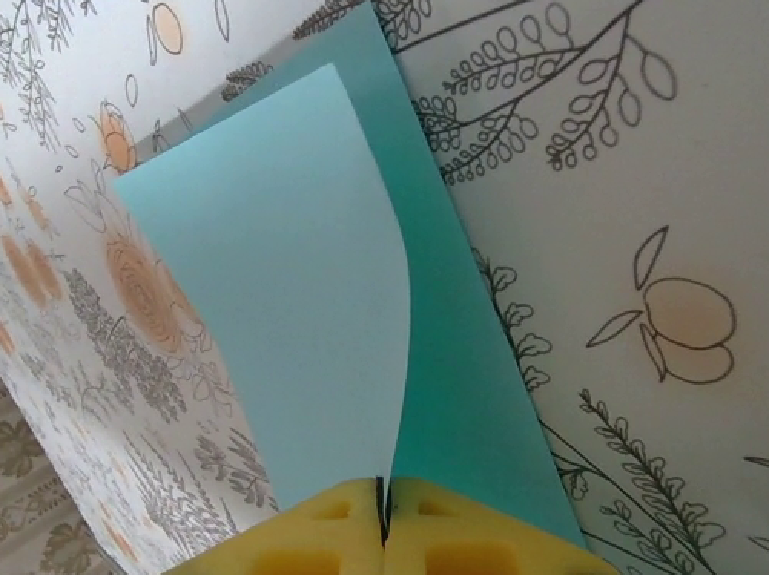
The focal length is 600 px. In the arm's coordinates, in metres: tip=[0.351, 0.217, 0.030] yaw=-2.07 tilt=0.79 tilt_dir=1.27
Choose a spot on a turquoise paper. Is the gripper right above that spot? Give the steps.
Turquoise paper: at (471, 437)
Spot straight below the gripper: (449, 448)
Gap right in the picture ≈ 0.004 m
Gap up in the picture ≈ 0.005 m
Picture right, in the arm's axes = (cos(yaw), sin(yaw)) = (cos(-2.07), sin(-2.07)) = (-0.479, -0.878)
Picture up, in the arm's axes = (-sin(yaw), cos(yaw)) = (0.878, -0.479)
Move = gap right * picture right + gap up * picture up = 0.004 * (-0.479, -0.878) + 0.005 * (0.878, -0.479) = (0.002, -0.006) m
Target = tip + move = (0.351, 0.217) + (0.002, -0.006) = (0.353, 0.211) m
Length of the move = sqrt(0.002^2 + (-0.006)^2) = 0.006 m
Lined up (within 0.02 m)? 0.006 < 0.02, so yes
